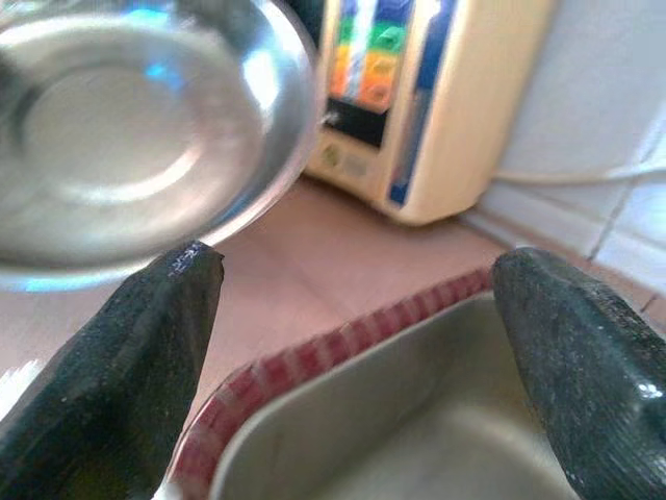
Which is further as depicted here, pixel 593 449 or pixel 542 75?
pixel 542 75

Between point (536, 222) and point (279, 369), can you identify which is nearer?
point (279, 369)

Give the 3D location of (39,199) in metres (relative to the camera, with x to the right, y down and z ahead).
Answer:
(-0.134, -0.020, 0.188)

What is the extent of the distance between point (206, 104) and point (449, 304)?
0.204m

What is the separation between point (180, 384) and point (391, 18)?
302 mm

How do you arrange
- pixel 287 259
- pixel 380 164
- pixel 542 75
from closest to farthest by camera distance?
pixel 287 259 < pixel 380 164 < pixel 542 75

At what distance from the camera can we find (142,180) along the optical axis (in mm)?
203

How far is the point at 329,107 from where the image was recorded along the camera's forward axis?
35.8 cm

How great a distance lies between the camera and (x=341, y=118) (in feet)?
1.149

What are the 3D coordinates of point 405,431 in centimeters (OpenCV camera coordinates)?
(5.9, 15.1, 32.9)

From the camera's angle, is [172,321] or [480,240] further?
[480,240]

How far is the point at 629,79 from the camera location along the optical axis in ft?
1.110

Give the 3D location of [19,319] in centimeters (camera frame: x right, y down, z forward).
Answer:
(-15.1, 3.7, 19.9)

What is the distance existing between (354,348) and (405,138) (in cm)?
16.4

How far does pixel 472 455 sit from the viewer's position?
33.9cm

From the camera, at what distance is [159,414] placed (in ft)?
0.213

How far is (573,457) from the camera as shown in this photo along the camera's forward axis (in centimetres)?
6.8

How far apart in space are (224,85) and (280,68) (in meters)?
0.034

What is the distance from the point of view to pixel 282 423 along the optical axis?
206mm

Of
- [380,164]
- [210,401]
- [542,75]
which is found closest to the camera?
[210,401]

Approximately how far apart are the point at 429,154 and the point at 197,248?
0.247 m

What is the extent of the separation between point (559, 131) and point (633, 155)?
6.4 centimetres

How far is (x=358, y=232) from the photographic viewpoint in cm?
34.7
